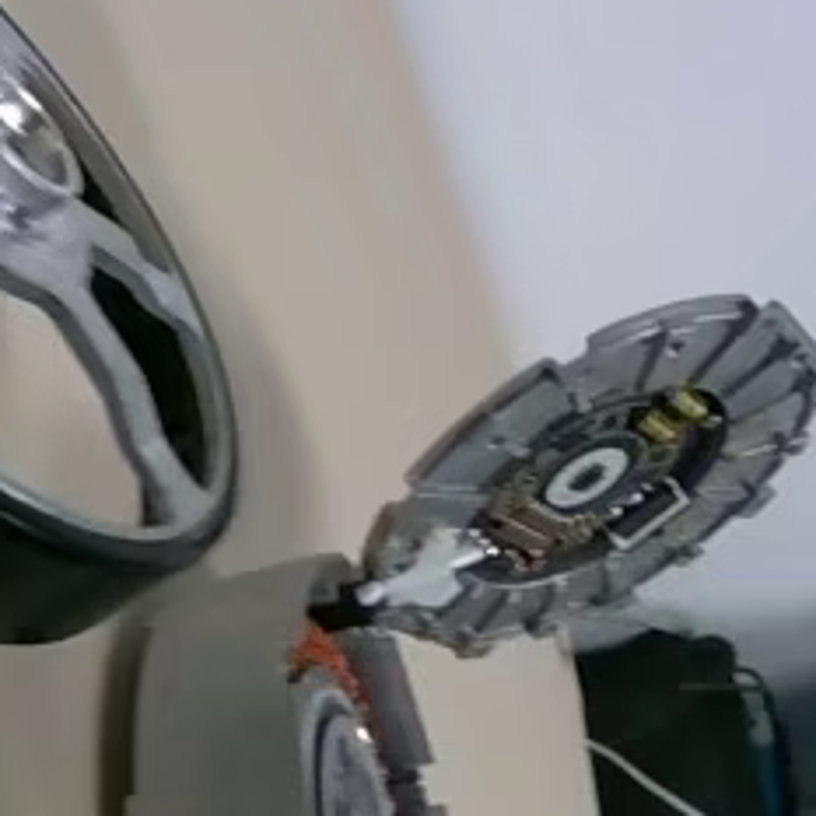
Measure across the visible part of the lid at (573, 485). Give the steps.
True span ≈ 8.9 cm
Opposite edges: (376, 611), (808, 338)
Span in pixels = √((808 - 376)² + (611 - 338)²) = 511 px
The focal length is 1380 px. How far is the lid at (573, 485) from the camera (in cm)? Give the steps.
Distance from the camera = focal length × true span / span in pixels = 1380 × 8.9 / 511 = 24.0 cm
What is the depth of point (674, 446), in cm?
25.7
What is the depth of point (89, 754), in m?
0.19
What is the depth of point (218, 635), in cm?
19.9
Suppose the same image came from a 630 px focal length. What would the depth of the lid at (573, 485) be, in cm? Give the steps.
Distance from the camera = focal length × true span / span in pixels = 630 × 8.9 / 511 = 11.0 cm
